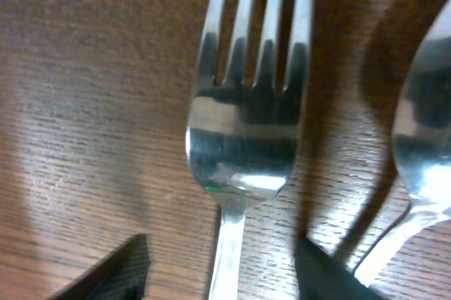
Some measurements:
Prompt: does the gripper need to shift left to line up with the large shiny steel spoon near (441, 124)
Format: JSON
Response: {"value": false}

